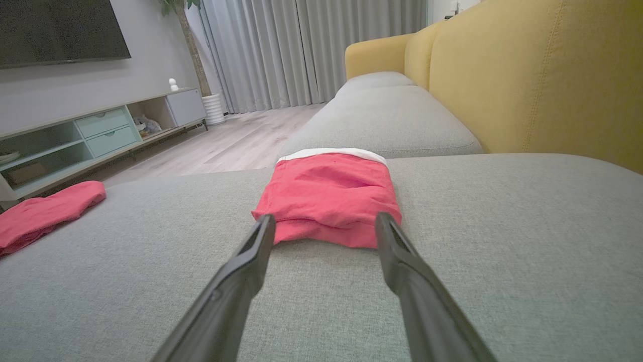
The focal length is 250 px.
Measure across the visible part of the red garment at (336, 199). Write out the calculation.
Physical size ≈ 15.9 cm
Opposite edges: (261, 196), (396, 203)
Size in pixels = √((396 - 261)² + (203 - 196)²) = 135 px
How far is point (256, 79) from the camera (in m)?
3.624
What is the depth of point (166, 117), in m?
2.515
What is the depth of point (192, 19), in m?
3.203
